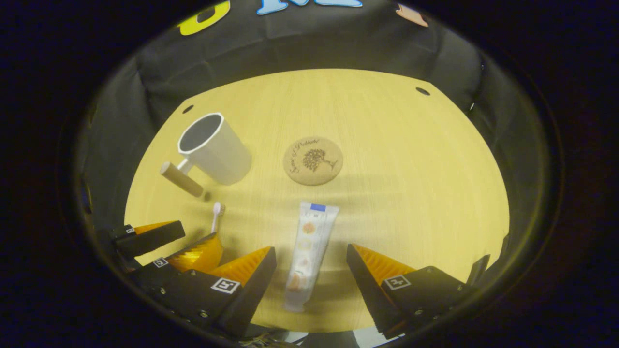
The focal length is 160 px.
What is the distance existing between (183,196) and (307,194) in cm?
25.8

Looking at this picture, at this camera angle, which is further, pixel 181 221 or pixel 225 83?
pixel 225 83

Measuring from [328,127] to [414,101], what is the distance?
0.296 meters

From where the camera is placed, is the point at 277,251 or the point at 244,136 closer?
the point at 277,251

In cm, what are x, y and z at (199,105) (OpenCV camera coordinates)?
(-41.6, -31.0, 41.1)

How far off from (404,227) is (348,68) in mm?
609

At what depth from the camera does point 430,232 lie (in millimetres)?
171

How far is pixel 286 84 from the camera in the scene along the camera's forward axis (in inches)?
15.57

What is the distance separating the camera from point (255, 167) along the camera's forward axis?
0.832ft

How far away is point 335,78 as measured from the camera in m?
0.396

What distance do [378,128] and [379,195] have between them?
6.17 inches

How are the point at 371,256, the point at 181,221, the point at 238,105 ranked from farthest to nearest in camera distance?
the point at 238,105 → the point at 181,221 → the point at 371,256

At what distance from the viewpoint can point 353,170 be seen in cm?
23.5

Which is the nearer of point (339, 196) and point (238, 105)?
point (339, 196)

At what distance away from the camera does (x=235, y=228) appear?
20.7cm

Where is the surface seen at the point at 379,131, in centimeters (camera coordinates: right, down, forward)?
(13.5, -10.2, 26.8)

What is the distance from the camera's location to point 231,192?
0.236 metres

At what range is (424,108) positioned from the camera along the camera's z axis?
0.301 metres

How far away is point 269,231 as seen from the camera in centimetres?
20.3

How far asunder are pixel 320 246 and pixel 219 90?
68.1 cm

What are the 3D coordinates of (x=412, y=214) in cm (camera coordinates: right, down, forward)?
(15.3, 6.2, 19.1)

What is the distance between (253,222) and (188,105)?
65.9 cm

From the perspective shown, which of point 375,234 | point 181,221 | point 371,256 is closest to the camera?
point 371,256
